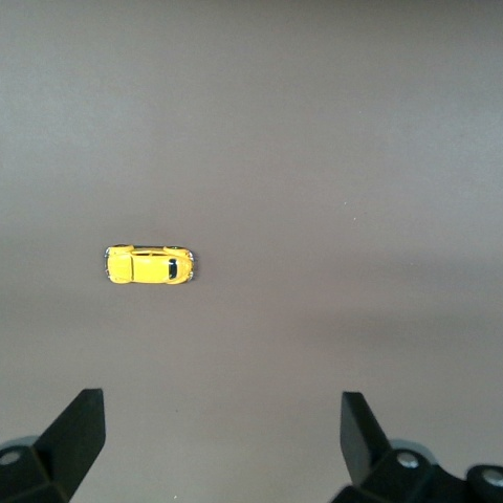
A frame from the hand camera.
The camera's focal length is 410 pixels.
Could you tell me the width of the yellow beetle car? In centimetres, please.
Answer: 4.4 centimeters.
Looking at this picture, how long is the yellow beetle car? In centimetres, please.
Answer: 10.7 centimeters.
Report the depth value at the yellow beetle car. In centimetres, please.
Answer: 49.5 centimeters.
